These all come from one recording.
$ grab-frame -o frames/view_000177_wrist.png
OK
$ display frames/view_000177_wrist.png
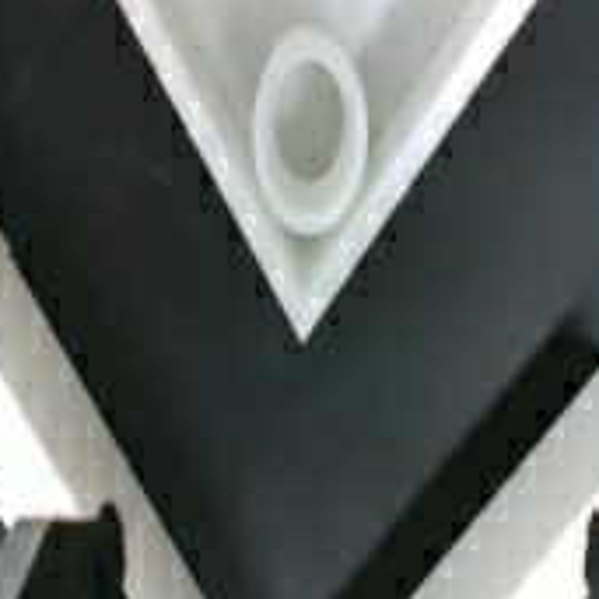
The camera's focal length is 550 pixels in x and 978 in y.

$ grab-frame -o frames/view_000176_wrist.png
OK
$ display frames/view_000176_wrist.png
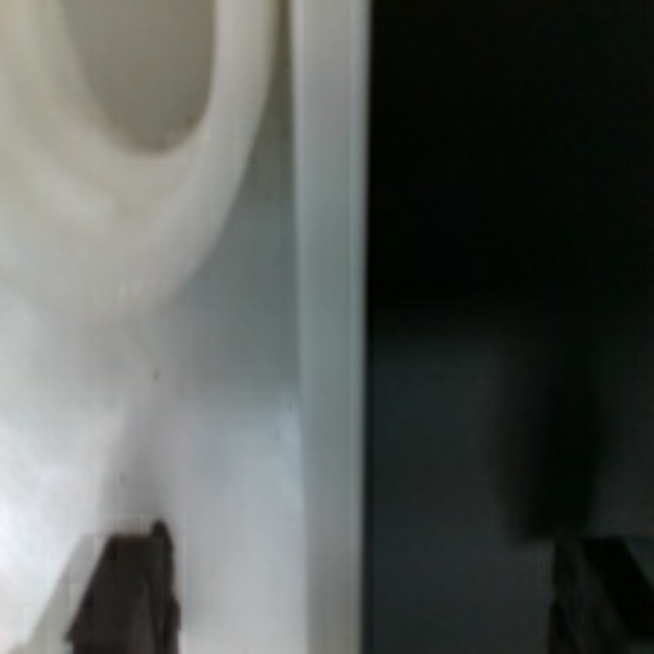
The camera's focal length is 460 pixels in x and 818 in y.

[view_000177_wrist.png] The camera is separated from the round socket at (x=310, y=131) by 18 centimeters.
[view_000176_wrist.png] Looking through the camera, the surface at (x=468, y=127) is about 8 centimeters away.
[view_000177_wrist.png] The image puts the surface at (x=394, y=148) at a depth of 16 centimeters.
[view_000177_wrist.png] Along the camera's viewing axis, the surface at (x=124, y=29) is 18 centimeters out.
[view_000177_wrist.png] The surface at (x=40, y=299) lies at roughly 19 centimeters from the camera.
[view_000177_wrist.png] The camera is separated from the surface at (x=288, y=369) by 20 centimeters.
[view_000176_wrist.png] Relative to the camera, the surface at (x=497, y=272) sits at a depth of 9 centimeters.
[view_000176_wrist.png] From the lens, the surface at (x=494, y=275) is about 9 centimeters away.
